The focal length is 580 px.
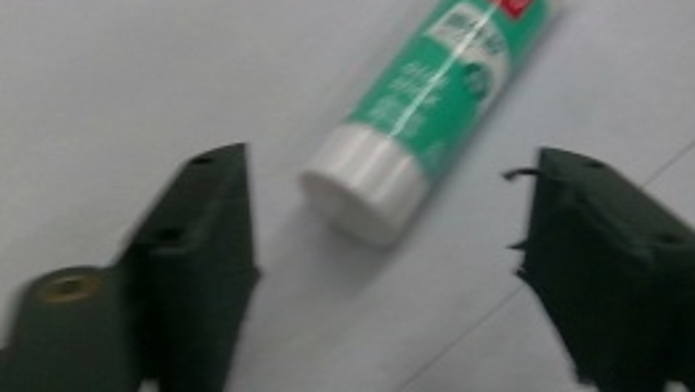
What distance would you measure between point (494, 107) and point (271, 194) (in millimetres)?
63

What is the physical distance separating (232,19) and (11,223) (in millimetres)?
76

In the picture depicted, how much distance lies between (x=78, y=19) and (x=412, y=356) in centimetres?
12.2

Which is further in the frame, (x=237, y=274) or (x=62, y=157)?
(x=62, y=157)

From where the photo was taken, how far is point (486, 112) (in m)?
0.154

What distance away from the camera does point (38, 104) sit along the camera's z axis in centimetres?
14.6

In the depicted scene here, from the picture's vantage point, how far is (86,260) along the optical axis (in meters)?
0.132

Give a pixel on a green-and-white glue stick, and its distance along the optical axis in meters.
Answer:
[446, 72], 0.128 meters

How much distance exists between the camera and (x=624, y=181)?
0.093 m

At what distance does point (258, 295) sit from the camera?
131 millimetres

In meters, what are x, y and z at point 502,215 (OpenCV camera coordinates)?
(0.039, 0.005, 0.143)

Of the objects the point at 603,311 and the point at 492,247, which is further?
the point at 492,247

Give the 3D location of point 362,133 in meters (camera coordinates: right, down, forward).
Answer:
(0.003, -0.013, 0.121)

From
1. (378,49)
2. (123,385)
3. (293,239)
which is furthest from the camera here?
(378,49)

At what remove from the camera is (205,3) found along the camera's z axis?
6.33 inches

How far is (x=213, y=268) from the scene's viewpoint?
0.083 m

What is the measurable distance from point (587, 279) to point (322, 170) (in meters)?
0.056

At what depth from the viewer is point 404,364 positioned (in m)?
0.127
